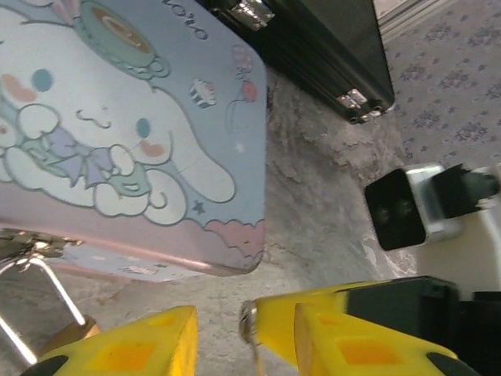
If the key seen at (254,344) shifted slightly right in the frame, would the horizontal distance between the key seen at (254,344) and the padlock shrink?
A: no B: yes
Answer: A
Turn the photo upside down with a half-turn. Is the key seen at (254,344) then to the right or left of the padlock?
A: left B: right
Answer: A
